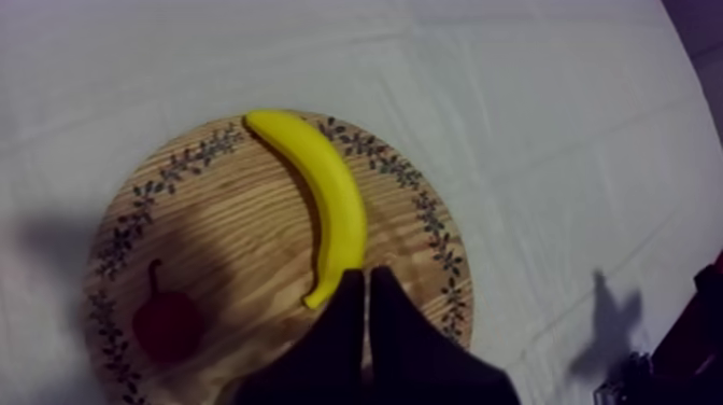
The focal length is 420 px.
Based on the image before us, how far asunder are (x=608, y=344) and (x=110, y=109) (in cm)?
59.8

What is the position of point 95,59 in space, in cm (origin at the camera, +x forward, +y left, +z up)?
(30.0, 23.8, 13.0)

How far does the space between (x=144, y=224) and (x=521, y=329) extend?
364 millimetres

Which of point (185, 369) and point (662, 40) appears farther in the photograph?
point (662, 40)

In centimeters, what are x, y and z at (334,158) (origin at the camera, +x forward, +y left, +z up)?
(31.5, 2.0, 3.5)

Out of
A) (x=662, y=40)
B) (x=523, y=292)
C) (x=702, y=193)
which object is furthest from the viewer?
(x=662, y=40)

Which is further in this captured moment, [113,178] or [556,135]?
[556,135]

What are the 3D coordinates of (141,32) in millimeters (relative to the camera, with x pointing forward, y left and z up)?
(321, 202, 159)

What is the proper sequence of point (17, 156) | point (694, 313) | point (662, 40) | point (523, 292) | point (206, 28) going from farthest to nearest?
point (662, 40) > point (694, 313) > point (523, 292) > point (206, 28) > point (17, 156)

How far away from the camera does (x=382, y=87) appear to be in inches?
15.70

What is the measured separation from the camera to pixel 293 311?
32.4 centimetres

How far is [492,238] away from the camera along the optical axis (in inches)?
15.91

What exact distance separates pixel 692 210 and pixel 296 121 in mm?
706

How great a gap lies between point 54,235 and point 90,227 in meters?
0.034

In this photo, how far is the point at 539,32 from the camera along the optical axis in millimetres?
514

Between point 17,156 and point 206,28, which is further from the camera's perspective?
point 206,28

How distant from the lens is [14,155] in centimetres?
26.0

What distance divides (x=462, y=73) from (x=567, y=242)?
0.229m

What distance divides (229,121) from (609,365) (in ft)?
1.678

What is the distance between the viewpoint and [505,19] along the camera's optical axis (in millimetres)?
493

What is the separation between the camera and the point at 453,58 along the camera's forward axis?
1.448 ft

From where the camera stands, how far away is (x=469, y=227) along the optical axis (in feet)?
1.306

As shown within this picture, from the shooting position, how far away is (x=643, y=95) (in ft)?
1.931
